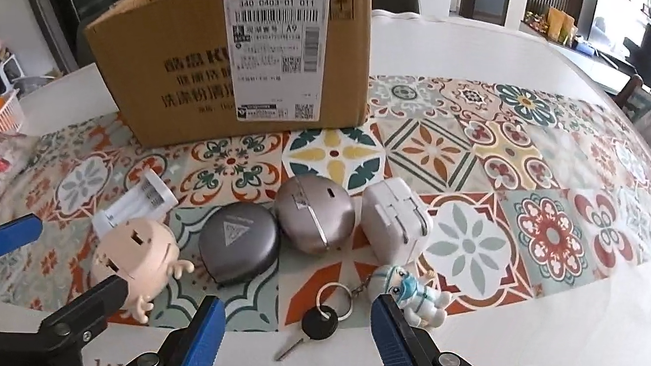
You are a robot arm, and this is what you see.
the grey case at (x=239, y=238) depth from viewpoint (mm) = 188
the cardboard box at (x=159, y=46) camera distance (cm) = 19
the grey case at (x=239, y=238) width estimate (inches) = 2
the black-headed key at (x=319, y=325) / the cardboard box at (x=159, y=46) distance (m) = 0.23
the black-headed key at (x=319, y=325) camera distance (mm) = 173
